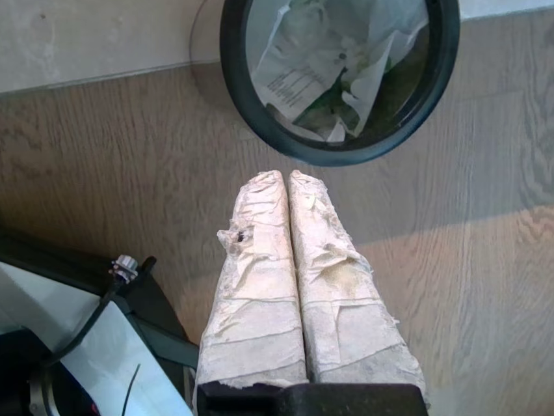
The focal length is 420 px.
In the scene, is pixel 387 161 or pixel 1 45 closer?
pixel 1 45

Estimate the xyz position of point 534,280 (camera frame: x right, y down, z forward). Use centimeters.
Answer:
(54.3, 15.5, 91.4)

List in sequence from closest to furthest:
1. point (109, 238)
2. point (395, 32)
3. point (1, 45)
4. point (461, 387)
point (395, 32) < point (1, 45) < point (109, 238) < point (461, 387)

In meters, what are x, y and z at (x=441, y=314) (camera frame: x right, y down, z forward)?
(0.340, 0.220, 0.885)

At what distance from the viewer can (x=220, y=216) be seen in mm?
736

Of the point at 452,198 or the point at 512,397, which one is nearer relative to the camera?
the point at 452,198

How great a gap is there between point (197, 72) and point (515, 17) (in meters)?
0.560

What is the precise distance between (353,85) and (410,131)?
0.082 meters

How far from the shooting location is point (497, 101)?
0.782m

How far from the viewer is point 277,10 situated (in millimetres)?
369

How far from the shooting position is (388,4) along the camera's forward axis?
1.322 ft

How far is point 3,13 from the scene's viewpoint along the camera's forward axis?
0.568 metres

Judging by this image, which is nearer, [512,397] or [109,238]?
[109,238]

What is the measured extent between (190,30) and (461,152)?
1.731ft

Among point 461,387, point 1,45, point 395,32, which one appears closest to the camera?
point 395,32

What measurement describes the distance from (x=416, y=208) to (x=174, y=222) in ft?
1.471

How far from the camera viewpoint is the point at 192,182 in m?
0.706

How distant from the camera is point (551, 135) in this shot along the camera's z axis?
0.821 meters

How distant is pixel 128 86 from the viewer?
0.635m

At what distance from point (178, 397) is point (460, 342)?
64.1 centimetres

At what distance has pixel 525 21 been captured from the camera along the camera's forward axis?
75.8 centimetres

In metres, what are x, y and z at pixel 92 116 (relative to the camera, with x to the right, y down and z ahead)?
(-0.290, -0.143, 0.634)

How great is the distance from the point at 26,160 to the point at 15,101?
0.298ft
